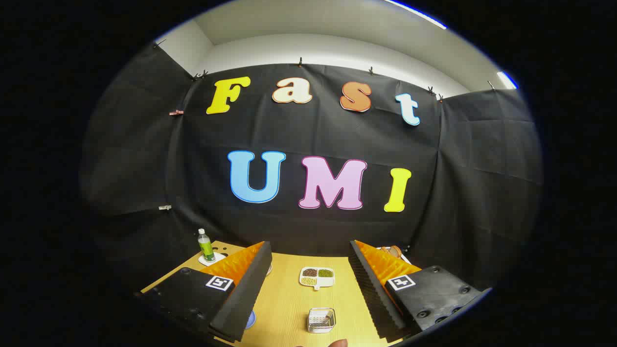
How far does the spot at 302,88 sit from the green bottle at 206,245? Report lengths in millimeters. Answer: My estimate is 1070 mm.
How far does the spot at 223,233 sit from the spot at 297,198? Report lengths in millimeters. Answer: My estimate is 584 mm.
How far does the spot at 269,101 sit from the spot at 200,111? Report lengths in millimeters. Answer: My estimate is 509 mm.
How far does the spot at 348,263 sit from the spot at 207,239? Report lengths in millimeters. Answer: My estimate is 732 mm.
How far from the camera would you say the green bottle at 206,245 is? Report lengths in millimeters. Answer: The green bottle at 206,245 sits about 578 mm away.
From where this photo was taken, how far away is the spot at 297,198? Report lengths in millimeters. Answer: About 830 mm.
